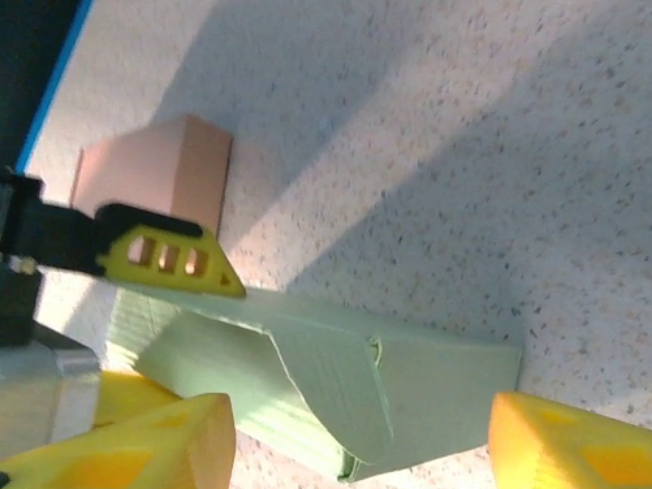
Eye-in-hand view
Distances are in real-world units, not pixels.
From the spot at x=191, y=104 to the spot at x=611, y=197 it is 0.33 m.
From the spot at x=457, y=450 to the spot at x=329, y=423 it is 0.08 m.
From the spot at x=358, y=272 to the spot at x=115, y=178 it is 0.22 m.
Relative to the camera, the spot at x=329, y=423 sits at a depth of 0.13 m.
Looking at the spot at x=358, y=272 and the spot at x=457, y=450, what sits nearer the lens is the spot at x=457, y=450.
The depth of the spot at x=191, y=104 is 0.43 m.
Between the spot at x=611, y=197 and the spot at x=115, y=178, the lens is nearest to the spot at x=611, y=197.
